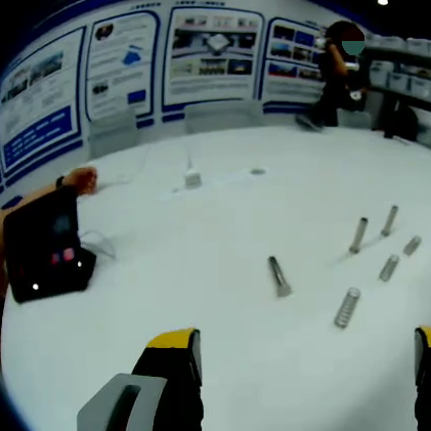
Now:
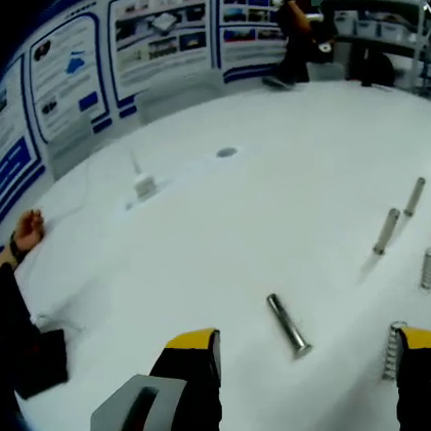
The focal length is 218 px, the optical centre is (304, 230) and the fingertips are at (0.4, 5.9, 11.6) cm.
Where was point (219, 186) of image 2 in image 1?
[250, 192]
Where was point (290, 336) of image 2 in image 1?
[277, 279]
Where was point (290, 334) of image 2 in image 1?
[278, 278]
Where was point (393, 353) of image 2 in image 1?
[345, 310]
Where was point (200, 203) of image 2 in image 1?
[234, 200]
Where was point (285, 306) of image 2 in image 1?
[279, 263]
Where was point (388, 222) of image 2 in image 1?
[360, 227]
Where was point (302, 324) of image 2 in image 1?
[288, 275]
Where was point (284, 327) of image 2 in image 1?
[275, 274]
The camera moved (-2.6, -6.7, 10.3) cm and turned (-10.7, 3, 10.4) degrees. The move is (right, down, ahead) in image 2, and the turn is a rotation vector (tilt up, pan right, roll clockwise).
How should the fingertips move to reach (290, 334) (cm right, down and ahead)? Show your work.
Match in image 1: (278, 278)
Lens distortion: too large to triangulate
Depth ≈ 16.0 cm
Right of the camera ≈ -1.1 cm
Down from the camera ≈ 8.3 cm
Offset = (right, down, depth) - fingertips = (-1.1, 8.3, 16.0) - (0.4, 5.9, 11.6) = (-1.5, 2.4, 4.4) cm
Between the fingers? no
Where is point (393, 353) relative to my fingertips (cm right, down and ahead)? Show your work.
Match in image 1: (345, 310)
Lens distortion: too large to triangulate
Depth ≈ 15.1 cm
Right of the camera ≈ 7.5 cm
Down from the camera ≈ 10.4 cm
Offset = (right, down, depth) - fingertips = (7.5, 10.4, 15.1) - (0.4, 5.9, 11.6) = (7.1, 4.5, 3.5) cm
Between the fingers? no
